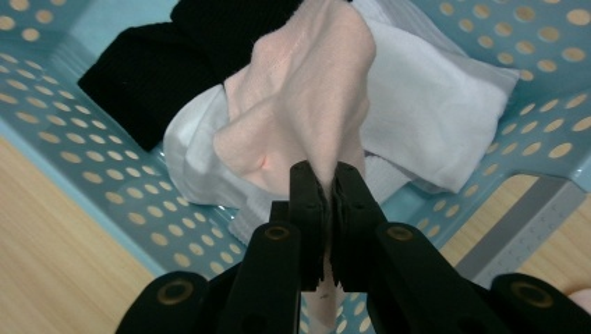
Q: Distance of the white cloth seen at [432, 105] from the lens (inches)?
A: 6.9 in
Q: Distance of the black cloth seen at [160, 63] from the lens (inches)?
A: 8.0 in
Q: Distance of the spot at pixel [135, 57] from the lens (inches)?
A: 8.0 in
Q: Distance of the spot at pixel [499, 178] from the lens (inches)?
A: 6.0 in
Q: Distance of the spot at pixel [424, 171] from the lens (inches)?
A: 7.0 in
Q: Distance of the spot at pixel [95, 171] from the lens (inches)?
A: 6.0 in
